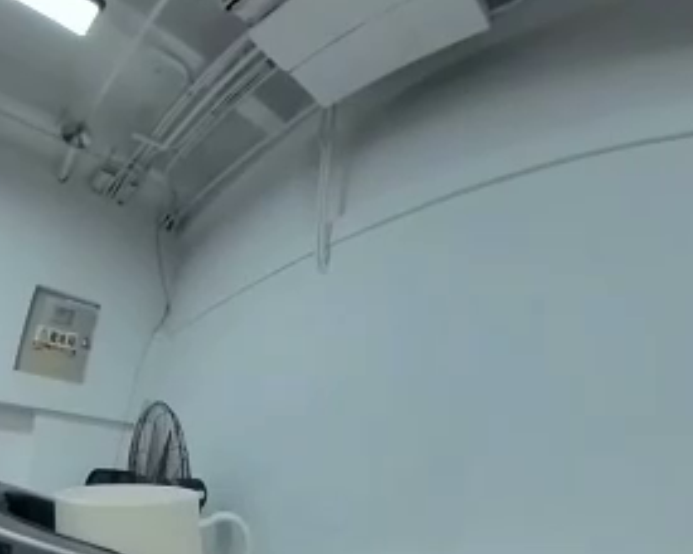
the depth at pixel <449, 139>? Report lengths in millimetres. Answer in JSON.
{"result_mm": 1512}
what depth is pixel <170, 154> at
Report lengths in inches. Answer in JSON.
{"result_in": 99.6}
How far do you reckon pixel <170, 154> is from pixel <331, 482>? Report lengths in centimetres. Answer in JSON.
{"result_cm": 224.2}
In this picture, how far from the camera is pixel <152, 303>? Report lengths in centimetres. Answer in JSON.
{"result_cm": 270.9}
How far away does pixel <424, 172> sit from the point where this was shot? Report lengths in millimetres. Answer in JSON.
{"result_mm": 1512}
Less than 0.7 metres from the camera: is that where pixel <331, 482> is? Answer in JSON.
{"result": false}
